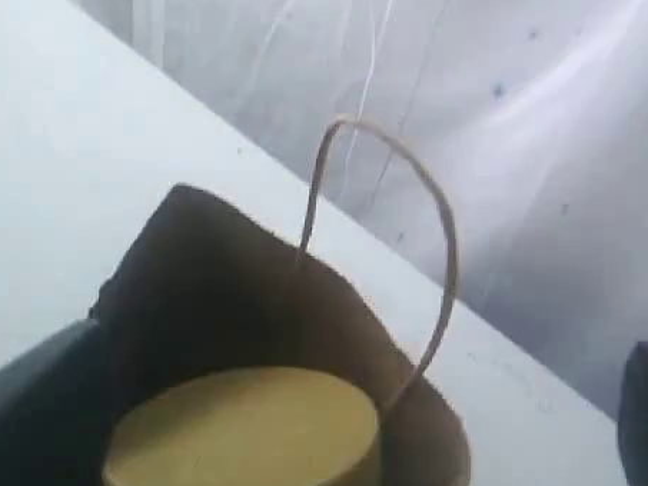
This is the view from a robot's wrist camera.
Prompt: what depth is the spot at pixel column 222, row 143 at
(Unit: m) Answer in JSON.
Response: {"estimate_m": 0.722}

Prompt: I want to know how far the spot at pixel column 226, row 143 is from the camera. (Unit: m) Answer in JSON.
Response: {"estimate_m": 0.723}

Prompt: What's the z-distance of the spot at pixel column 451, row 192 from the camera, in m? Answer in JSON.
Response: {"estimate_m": 0.719}

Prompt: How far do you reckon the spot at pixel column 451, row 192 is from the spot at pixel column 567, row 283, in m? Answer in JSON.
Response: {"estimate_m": 0.146}

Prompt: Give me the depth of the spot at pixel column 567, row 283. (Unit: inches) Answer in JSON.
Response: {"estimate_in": 26.5}

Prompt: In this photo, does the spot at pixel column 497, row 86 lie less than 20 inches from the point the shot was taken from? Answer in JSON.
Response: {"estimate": false}

